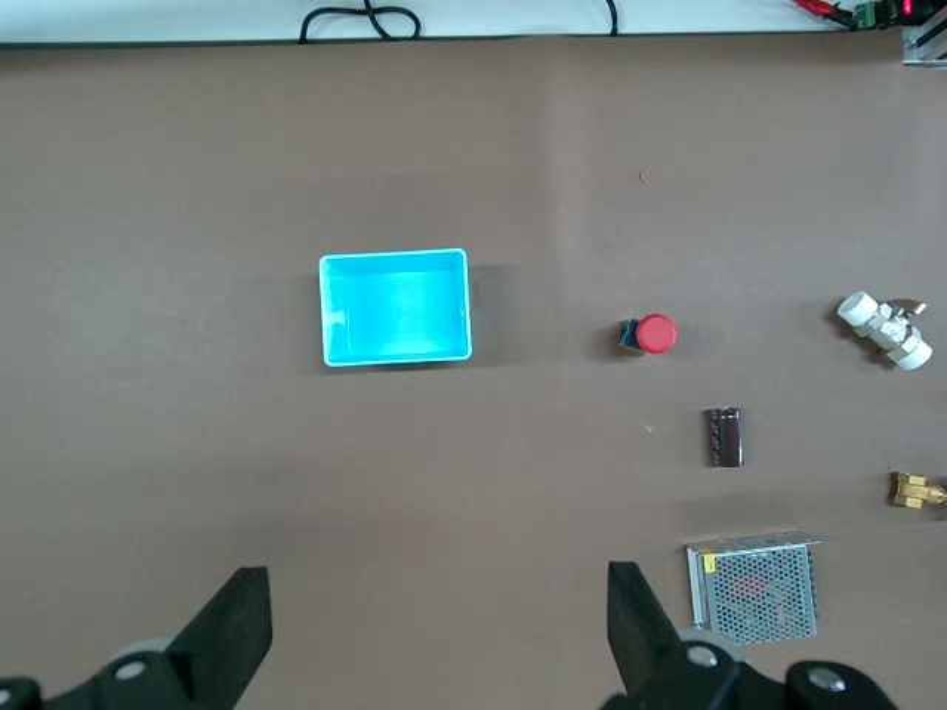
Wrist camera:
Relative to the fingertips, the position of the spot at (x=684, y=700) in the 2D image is lower.
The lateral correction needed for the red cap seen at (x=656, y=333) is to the right.
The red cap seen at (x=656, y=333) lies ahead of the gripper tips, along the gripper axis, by 394 mm.
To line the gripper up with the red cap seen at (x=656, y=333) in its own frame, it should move 181 mm right and 55 mm up.
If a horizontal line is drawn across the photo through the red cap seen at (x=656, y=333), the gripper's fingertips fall below it.
